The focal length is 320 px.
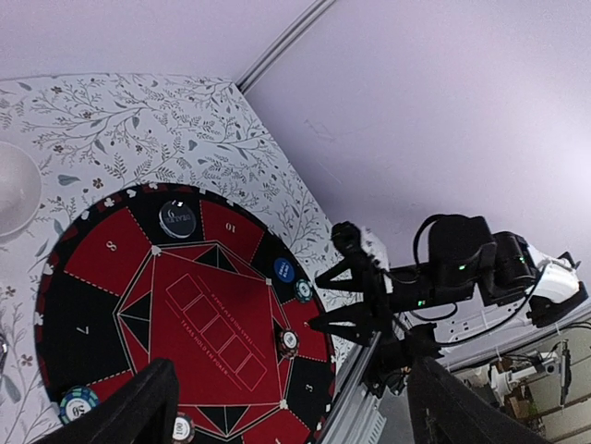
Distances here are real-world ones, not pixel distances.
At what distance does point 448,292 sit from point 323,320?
149 mm

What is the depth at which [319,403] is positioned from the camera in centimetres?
45.9

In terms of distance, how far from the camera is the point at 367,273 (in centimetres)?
35.7

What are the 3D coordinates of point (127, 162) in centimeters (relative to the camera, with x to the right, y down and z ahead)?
(-25.4, -8.6, 43.6)

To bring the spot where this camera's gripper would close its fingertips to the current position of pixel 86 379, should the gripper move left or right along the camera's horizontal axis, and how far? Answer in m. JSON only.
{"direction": "left", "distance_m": 0.219}

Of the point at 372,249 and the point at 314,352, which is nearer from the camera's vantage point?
the point at 372,249

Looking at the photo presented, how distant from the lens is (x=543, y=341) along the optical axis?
0.612m

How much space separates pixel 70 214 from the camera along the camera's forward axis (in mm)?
332

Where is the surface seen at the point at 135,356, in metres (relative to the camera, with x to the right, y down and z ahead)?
(-0.182, 0.160, 0.309)

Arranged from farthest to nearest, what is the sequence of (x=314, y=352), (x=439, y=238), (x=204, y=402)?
(x=314, y=352) → (x=204, y=402) → (x=439, y=238)

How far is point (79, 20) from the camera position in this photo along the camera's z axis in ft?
1.109

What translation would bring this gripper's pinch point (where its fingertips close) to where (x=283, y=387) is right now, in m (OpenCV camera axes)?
(-0.015, 0.204, 0.337)

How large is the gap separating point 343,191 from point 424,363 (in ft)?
2.431

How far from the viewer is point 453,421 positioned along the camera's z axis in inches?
2.42

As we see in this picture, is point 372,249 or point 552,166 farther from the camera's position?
point 552,166

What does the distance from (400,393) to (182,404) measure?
52.6cm

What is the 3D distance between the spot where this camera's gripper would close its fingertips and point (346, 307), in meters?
0.261

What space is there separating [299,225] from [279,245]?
10.3 cm

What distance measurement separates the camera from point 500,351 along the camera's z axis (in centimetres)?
68.7

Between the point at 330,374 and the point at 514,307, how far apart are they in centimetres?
35.9

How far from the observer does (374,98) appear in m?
0.703

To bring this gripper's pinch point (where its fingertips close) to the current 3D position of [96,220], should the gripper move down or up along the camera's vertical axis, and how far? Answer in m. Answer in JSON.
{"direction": "up", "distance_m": 0.048}

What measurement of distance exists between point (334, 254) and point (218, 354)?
0.399 metres

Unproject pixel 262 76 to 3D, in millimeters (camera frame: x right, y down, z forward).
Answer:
(-84, -396, 820)

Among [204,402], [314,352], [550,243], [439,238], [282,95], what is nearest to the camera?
[439,238]

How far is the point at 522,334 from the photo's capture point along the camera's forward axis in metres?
0.659

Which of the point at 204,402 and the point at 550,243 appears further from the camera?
the point at 550,243
